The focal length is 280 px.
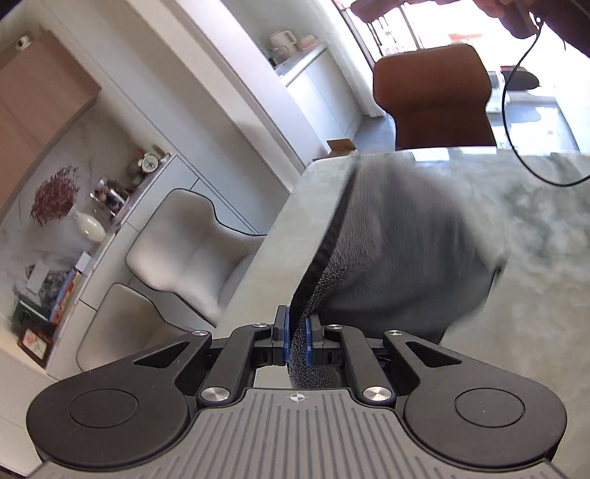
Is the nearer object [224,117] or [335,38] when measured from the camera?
[224,117]

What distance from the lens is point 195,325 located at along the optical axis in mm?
1268

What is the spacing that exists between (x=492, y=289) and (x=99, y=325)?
4.123 feet

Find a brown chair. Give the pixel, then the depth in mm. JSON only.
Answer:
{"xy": [430, 99], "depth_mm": 809}

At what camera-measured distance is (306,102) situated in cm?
173.0

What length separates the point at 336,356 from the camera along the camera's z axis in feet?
0.320

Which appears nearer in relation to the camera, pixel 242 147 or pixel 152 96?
pixel 152 96

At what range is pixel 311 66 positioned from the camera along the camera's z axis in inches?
68.63

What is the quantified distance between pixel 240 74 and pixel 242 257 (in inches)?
34.95

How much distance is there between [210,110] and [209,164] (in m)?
0.309

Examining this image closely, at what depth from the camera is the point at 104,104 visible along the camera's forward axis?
40.19 inches

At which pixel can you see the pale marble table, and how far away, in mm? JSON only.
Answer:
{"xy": [534, 294], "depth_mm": 326}

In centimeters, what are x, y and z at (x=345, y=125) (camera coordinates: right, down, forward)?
(38.1, -99.9, 206.9)

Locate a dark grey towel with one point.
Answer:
(398, 251)

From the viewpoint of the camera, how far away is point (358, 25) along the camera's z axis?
1.738 metres

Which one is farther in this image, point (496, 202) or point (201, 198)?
point (201, 198)

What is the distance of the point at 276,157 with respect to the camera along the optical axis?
156.6 centimetres

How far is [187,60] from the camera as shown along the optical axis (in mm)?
1067

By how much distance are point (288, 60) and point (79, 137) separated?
5.221ft

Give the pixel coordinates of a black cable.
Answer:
(506,128)

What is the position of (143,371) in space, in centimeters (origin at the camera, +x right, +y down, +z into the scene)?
(-4.4, 3.5, 6.4)
